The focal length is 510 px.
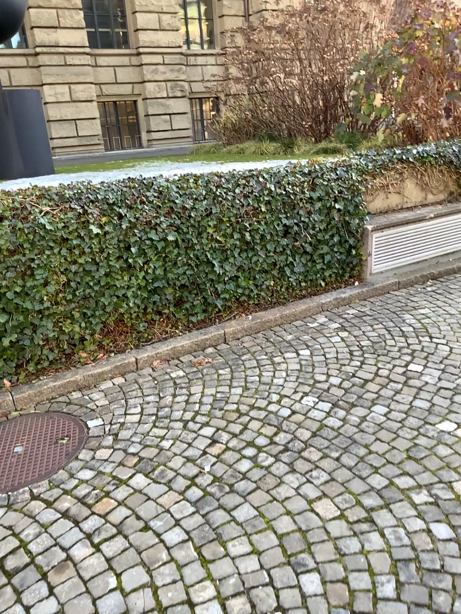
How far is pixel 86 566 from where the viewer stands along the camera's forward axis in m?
1.99

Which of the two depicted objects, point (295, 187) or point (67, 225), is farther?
point (295, 187)

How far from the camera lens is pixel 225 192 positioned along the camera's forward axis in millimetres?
4109

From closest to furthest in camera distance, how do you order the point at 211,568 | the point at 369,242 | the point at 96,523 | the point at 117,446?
the point at 211,568 < the point at 96,523 < the point at 117,446 < the point at 369,242

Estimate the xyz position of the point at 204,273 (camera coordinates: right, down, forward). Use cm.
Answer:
(-20, -21, 403)

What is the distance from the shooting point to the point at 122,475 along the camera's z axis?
2.50 meters

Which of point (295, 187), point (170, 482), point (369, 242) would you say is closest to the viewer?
point (170, 482)

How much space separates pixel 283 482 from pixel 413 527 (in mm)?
591

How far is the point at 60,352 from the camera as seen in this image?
11.7 feet

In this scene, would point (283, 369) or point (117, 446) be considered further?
point (283, 369)

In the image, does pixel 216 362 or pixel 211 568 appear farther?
pixel 216 362

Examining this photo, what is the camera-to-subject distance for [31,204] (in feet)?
11.1

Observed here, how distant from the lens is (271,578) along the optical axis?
188 cm

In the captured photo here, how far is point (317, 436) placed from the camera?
271 cm

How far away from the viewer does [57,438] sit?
286 centimetres

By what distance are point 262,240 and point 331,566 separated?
9.31 feet

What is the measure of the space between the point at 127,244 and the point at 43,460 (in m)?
1.60

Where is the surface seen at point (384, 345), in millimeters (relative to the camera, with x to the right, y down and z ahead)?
(1132, 330, 3721)

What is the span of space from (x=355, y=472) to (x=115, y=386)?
1.68 meters

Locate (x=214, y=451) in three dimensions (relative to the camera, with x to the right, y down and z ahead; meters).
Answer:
(-0.08, 0.78, 2.65)

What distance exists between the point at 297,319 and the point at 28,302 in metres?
2.09

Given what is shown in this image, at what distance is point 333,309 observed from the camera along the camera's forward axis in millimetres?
4398

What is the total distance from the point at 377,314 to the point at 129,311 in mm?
2043
